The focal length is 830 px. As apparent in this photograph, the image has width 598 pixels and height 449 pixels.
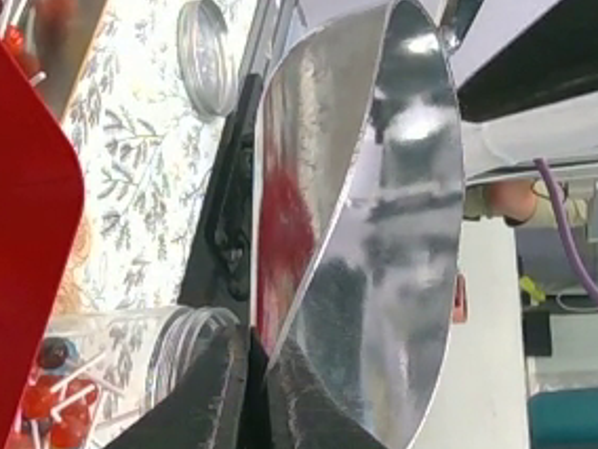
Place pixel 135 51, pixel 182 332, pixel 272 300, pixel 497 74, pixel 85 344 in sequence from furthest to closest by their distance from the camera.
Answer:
pixel 135 51 → pixel 85 344 → pixel 182 332 → pixel 497 74 → pixel 272 300

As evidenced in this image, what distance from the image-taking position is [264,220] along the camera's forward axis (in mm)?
142

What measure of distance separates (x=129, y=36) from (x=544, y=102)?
0.33 metres

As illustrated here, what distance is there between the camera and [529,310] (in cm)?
325.0

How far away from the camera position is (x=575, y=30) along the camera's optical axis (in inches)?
9.04

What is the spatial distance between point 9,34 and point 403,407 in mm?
268

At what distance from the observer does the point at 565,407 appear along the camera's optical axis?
2.62 metres

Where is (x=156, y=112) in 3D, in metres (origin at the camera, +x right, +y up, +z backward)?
(-0.091, 0.071, -0.525)

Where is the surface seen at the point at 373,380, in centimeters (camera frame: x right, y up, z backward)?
(1.4, -2.8, -15.1)

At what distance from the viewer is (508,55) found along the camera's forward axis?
23.7cm

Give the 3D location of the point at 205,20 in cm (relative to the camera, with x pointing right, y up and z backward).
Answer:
(-6.7, 14.6, -59.3)

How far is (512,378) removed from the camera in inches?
101.61

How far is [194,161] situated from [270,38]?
0.25 metres

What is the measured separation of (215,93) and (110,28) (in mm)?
139

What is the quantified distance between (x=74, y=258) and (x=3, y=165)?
0.11 metres

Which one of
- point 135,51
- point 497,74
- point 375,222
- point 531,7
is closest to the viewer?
point 375,222

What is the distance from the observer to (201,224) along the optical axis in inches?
22.93

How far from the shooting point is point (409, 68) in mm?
165

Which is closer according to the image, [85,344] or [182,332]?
[182,332]

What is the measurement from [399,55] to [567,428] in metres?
2.67

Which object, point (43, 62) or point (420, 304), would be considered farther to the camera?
point (43, 62)

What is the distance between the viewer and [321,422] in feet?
0.32

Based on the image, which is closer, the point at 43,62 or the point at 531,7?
the point at 43,62
